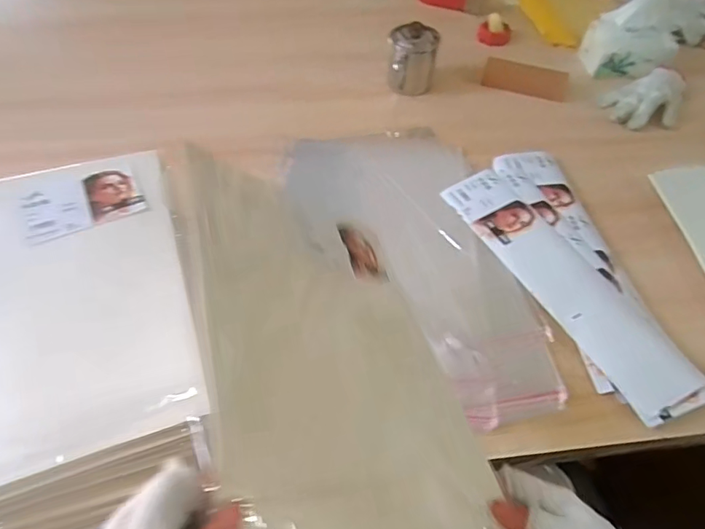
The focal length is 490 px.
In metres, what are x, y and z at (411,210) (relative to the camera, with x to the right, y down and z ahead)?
(0.085, -0.078, 0.713)

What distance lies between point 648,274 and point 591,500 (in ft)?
2.308

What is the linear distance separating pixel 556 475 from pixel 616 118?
1.933 ft

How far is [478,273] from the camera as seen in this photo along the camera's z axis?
0.652 meters

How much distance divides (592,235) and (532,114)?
311mm

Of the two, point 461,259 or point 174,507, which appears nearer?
point 174,507

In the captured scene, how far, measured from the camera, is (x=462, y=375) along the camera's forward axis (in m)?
0.564

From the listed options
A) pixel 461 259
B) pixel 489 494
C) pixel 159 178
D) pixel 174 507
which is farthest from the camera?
pixel 461 259

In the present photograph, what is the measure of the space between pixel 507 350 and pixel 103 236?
18.50 inches

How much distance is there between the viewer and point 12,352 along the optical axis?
439mm

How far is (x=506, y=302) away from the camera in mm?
621

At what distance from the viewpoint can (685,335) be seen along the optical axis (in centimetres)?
62.1

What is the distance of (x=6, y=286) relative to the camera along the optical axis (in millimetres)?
478

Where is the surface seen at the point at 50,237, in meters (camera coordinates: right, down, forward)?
(-0.317, -0.028, 0.517)

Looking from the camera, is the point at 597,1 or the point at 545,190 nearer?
the point at 545,190

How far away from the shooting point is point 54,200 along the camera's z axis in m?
0.549

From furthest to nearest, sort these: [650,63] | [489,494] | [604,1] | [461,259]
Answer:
[604,1] > [650,63] > [461,259] > [489,494]

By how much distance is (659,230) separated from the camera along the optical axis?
2.275 feet

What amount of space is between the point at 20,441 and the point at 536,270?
0.575m

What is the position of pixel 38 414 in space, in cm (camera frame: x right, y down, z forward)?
(-25.7, 12.2, 40.3)

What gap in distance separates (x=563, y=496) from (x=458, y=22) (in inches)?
40.38

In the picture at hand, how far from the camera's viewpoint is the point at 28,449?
0.382 meters
